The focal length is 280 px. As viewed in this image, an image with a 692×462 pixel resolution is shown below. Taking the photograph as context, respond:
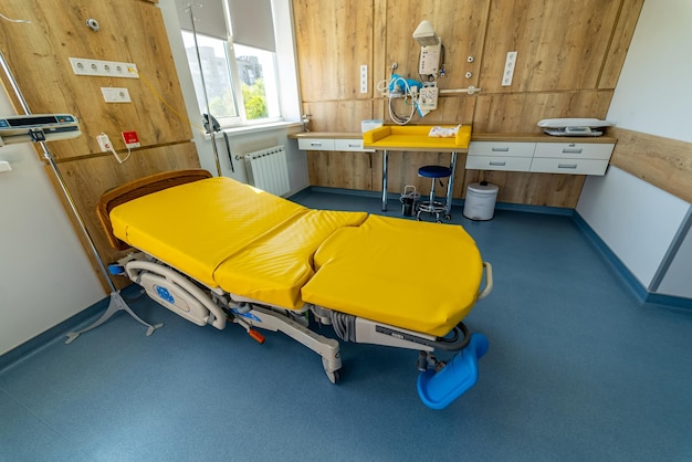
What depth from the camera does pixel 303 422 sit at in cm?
123

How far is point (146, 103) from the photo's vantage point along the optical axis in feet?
6.60

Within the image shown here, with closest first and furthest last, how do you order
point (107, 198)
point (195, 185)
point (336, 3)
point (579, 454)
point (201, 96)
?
point (579, 454)
point (107, 198)
point (195, 185)
point (201, 96)
point (336, 3)

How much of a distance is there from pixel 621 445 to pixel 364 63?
3.77 m

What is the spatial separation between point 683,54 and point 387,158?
2.32m

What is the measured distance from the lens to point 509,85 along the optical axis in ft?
9.64

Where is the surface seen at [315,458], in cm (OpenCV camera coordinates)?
(-12, 90, 111)

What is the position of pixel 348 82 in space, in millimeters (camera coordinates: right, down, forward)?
(35, -1887, 3562)

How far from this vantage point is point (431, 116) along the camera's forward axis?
3344mm

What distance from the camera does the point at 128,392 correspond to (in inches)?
54.8

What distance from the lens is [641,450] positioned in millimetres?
1100

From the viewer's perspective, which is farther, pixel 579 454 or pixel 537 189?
pixel 537 189

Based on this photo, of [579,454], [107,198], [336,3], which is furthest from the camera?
[336,3]

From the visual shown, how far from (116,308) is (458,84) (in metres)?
3.69

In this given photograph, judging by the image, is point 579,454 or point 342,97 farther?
point 342,97

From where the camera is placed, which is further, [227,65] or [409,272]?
[227,65]

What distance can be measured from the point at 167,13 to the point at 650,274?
3797 mm

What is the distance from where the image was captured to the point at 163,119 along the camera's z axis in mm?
2131

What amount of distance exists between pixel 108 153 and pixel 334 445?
2.18m

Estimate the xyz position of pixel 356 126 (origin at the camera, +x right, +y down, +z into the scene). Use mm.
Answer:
(141, -1398, 3758)

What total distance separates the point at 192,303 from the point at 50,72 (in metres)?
1.52

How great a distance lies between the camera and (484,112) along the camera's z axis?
3117mm

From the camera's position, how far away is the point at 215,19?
8.92 ft
